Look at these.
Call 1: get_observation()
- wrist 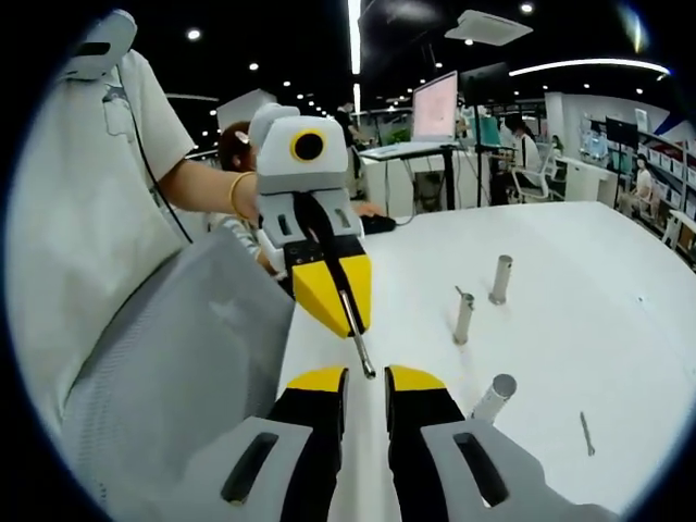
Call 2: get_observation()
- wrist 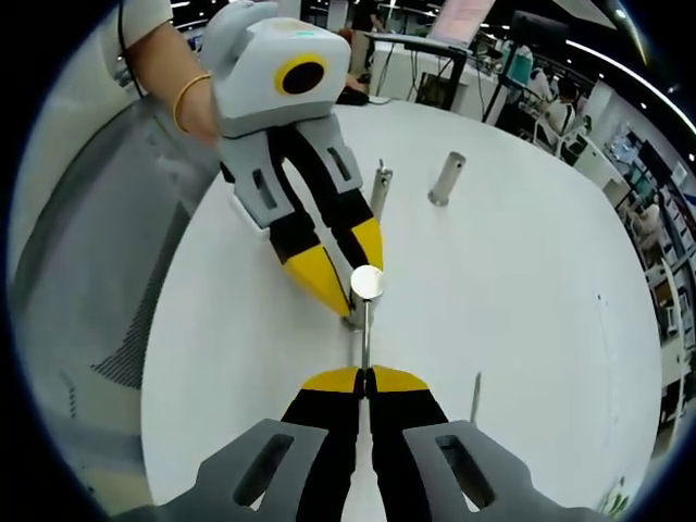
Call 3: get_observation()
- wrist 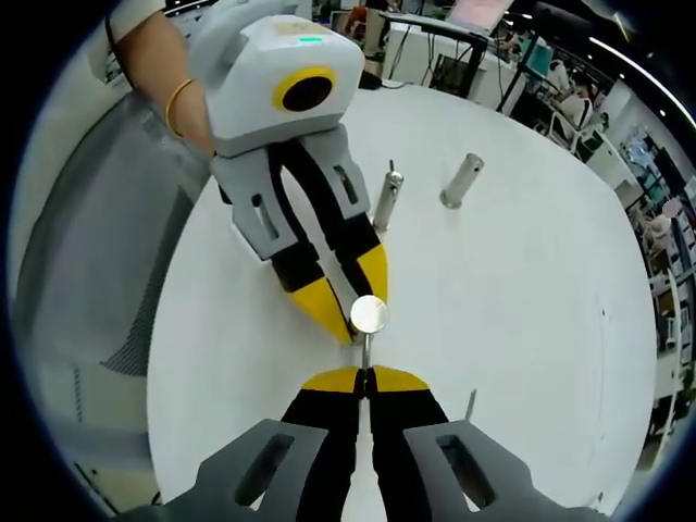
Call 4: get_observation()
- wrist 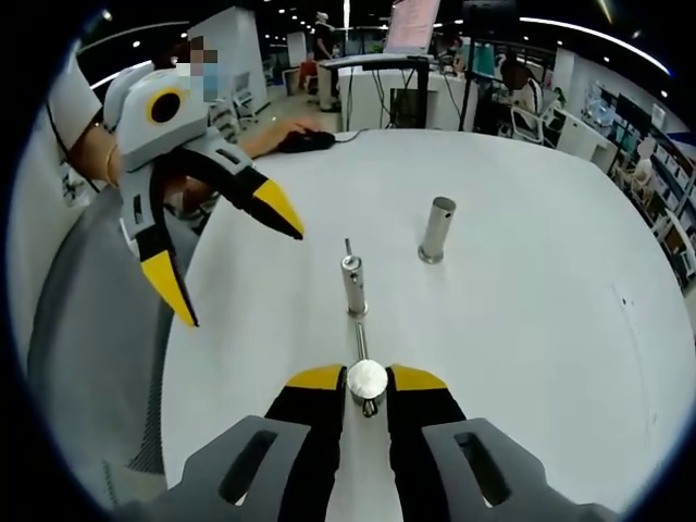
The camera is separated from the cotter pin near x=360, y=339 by 17.2 centimetres.
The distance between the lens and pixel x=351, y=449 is 12.3 centimetres.
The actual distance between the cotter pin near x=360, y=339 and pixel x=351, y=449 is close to 8.6 centimetres.
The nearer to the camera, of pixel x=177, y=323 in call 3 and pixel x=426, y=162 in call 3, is pixel x=177, y=323 in call 3.
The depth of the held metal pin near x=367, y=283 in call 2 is 11.9 centimetres.
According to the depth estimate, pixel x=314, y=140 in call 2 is 13.1 centimetres from the camera.
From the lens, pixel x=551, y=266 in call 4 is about 20.4 centimetres away.
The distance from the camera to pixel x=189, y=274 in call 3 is 17.3 centimetres.
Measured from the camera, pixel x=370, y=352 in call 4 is 16.8 centimetres away.
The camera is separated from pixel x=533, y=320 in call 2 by 18.7 centimetres.
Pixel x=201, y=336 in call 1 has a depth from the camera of 19.9 centimetres.
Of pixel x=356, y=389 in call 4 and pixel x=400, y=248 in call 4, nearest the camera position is pixel x=356, y=389 in call 4.
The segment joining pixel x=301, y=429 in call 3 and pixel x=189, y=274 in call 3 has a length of 18.8 centimetres.
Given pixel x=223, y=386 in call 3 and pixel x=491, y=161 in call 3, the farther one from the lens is pixel x=491, y=161 in call 3.
